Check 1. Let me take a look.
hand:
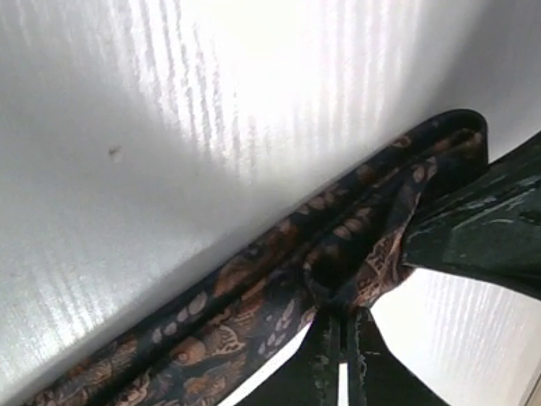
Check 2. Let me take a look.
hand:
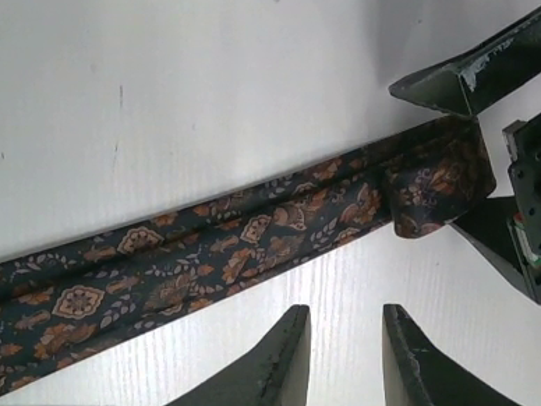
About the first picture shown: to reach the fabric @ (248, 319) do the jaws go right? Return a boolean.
false
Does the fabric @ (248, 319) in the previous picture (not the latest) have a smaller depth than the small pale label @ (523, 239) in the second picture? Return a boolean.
true
